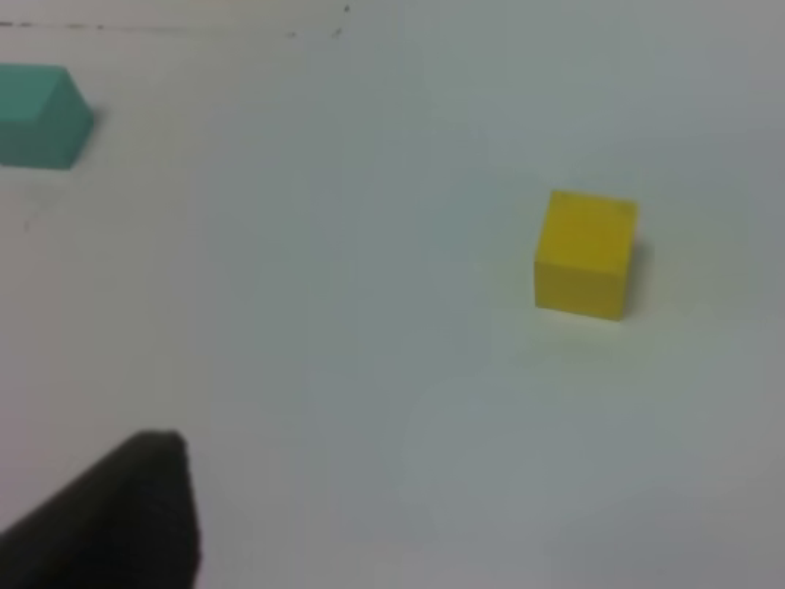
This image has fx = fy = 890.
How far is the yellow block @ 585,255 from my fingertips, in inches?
About 10.8 inches
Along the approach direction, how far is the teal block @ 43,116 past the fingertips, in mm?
About 359 millimetres
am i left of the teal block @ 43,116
No
